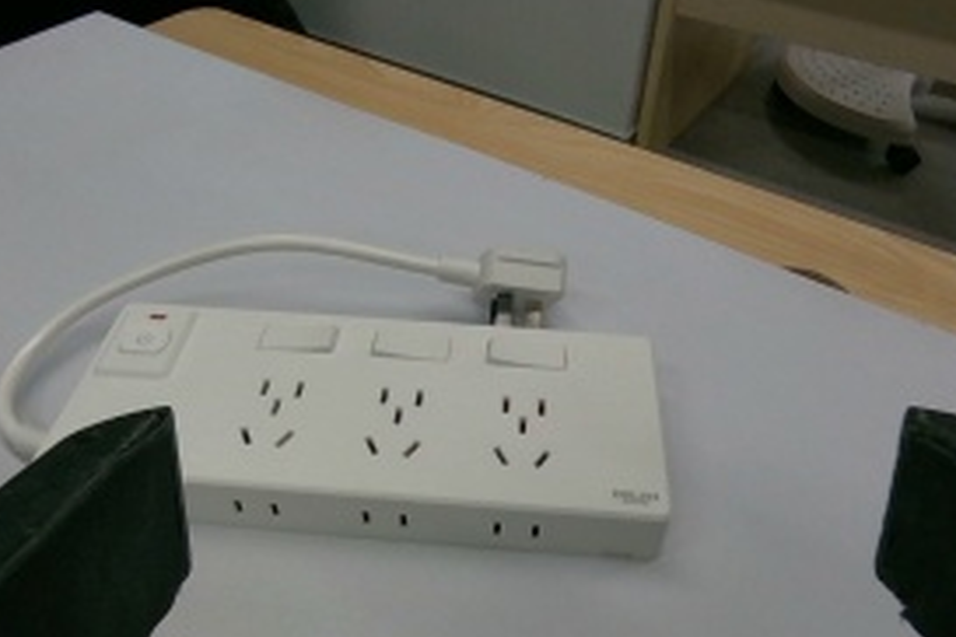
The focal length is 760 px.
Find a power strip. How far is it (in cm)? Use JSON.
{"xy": [397, 428], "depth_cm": 26.5}
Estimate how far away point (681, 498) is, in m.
0.275
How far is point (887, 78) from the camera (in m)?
1.680
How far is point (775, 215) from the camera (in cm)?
43.5
